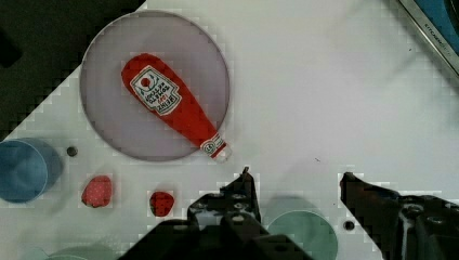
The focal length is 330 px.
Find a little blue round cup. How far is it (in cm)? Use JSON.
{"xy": [21, 168], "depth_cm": 53.8}
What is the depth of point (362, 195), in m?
0.153
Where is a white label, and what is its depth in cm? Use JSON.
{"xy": [168, 106], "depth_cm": 51.4}
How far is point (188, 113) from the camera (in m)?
0.518
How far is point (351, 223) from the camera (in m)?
0.569
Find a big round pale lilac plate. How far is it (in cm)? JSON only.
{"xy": [108, 125], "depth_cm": 54.9}
